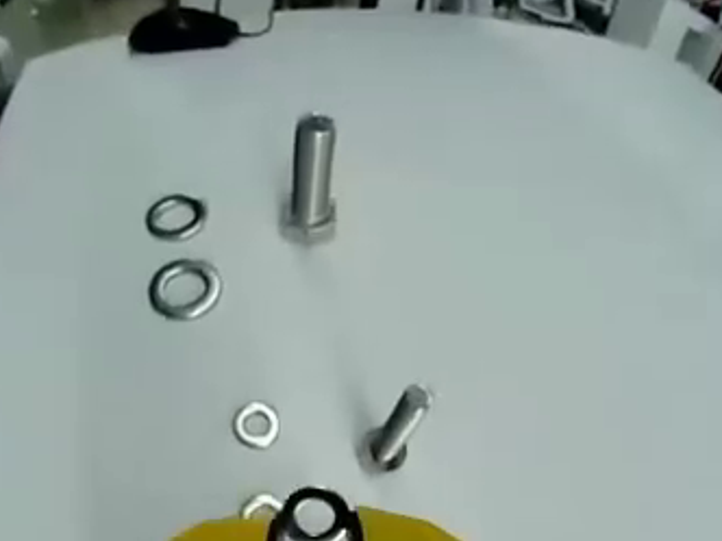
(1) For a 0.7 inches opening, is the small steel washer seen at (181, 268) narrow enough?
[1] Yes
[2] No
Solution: [2] No
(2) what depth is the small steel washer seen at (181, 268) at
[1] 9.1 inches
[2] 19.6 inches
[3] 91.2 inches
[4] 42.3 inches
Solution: [1] 9.1 inches
